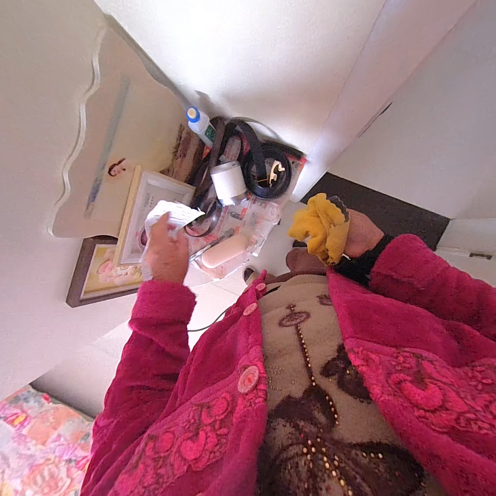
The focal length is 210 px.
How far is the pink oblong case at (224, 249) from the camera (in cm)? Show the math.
Edges: (202, 263), (247, 239)
Actual size ~ 13.6 cm
Apparent size = sqrt((247 - 202)**2 + (263 - 239)**2) = 51 px
Distance from the camera = focal length * actual size / apparent size = 210 * 13.6 / 51 = 56.0 cm
